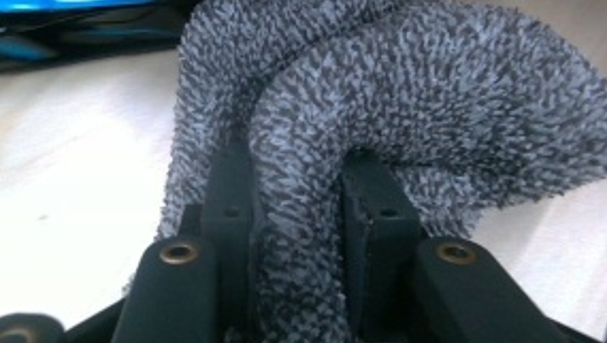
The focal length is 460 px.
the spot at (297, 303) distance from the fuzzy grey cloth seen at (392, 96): 3.9 cm
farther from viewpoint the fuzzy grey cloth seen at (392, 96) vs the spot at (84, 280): The spot at (84, 280)
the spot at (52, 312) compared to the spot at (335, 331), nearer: The spot at (335, 331)
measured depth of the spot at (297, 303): 7.5 cm
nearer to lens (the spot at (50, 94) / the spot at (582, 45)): The spot at (50, 94)
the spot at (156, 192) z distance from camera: 12.2 cm
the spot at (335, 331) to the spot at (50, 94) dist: 9.8 cm
